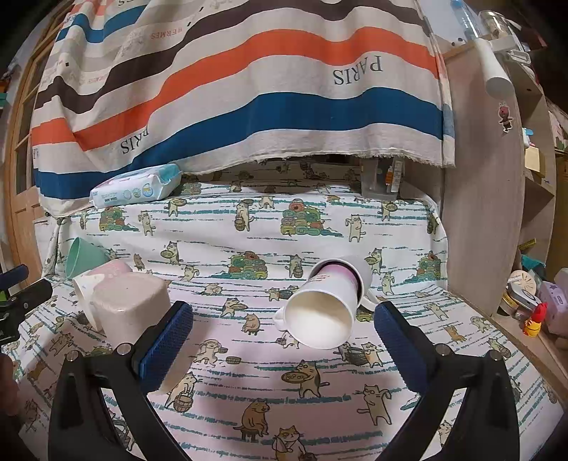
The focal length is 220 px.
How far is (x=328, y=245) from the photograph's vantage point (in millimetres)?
387

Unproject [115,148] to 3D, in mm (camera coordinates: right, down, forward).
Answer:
(-414, -226, 383)

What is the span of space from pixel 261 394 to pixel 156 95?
589mm

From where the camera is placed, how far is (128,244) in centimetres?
36.9

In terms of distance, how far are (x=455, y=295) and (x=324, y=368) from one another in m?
0.308

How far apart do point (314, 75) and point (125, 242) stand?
0.487 meters

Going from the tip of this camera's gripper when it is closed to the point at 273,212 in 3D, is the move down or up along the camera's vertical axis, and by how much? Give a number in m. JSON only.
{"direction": "up", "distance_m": 0.082}

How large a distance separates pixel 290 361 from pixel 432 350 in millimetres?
180

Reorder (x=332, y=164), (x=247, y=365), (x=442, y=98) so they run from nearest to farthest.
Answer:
1. (x=247, y=365)
2. (x=442, y=98)
3. (x=332, y=164)

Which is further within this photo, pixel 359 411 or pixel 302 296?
pixel 302 296

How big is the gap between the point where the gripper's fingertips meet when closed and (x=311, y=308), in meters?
0.138

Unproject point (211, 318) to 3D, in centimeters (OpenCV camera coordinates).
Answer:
(-10.3, 11.1, 28.1)

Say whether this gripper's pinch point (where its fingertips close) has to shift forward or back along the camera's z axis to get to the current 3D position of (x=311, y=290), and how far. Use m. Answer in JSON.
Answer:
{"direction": "forward", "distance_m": 0.086}

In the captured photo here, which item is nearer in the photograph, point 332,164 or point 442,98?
point 442,98

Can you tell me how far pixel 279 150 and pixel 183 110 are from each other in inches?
9.32

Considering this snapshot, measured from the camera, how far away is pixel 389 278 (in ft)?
1.313

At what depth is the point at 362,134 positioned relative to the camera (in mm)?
333

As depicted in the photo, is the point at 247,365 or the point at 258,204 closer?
the point at 247,365

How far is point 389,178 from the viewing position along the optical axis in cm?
35.1

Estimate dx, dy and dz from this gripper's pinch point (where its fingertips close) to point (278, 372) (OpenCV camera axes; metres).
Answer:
(-0.007, 0.100, 0.066)

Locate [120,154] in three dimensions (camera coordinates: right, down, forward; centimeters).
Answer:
(-41.0, -21.2, 40.1)

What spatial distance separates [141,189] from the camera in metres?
0.346

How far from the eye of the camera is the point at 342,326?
0.237 meters

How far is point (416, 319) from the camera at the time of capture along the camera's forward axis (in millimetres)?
266

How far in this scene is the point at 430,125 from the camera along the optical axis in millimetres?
282

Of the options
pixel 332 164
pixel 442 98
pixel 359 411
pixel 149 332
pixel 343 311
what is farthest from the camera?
pixel 332 164

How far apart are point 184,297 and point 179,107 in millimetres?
371
